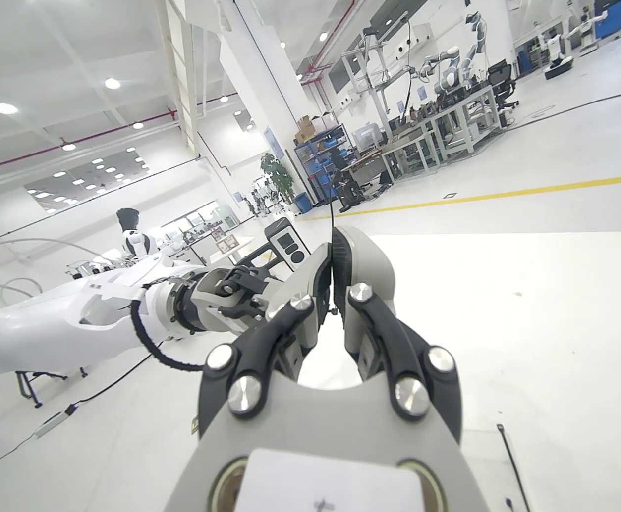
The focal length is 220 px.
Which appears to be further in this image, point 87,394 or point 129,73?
point 129,73

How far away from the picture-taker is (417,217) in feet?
7.911

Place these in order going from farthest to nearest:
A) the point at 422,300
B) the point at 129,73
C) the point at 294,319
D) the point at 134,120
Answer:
the point at 134,120 → the point at 129,73 → the point at 422,300 → the point at 294,319

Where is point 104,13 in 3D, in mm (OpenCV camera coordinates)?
(-3359, -4002, 3628)

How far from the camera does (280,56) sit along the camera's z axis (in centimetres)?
411.4

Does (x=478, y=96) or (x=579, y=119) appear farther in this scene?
(x=478, y=96)

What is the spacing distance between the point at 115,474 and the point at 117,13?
620.4 centimetres

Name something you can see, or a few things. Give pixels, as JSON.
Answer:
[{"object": "zip tie", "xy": [331, 216]}]

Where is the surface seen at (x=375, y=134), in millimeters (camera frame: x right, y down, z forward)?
(1274, -2346, 3974)

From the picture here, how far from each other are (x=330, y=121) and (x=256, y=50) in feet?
6.025

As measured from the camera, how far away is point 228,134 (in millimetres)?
6372

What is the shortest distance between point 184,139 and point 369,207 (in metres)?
6.131

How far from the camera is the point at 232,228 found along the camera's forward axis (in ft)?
21.555

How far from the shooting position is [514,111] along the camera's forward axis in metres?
3.618

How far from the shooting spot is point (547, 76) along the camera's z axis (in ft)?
12.062

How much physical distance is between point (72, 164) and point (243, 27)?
524.4 cm

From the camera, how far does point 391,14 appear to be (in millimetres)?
4444

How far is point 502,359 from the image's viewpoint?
0.267 m
